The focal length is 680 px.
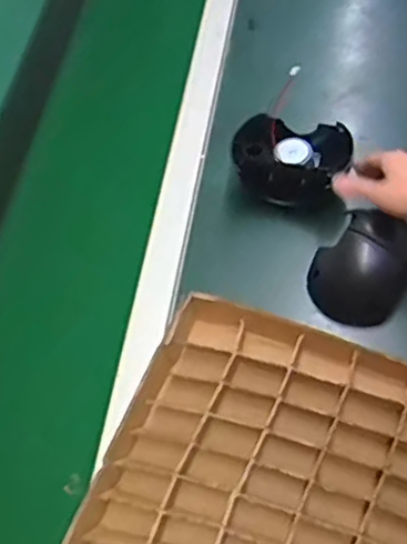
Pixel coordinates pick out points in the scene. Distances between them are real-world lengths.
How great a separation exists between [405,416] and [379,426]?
0.98 inches

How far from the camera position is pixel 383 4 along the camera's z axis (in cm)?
89.9

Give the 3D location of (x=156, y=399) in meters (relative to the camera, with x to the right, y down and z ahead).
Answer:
(-0.041, 0.117, 0.662)

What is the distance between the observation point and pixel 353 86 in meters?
0.86

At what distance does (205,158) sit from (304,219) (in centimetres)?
15.5

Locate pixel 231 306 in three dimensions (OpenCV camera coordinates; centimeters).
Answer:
(2.9, 3.2, 67.6)

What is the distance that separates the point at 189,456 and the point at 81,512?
9.9cm

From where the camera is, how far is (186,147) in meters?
0.83

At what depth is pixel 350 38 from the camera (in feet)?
2.96

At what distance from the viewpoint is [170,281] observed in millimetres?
754

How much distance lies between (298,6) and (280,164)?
0.34m

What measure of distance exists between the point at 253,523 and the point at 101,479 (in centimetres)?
14.0

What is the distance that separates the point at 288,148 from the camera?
0.75 metres

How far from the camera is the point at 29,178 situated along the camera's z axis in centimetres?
93.9

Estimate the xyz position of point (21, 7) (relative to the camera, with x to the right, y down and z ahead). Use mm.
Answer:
(-290, -428, 1086)

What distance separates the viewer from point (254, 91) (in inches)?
35.09

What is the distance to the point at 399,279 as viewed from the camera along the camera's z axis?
0.68 meters

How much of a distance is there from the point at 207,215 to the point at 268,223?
7.1 cm
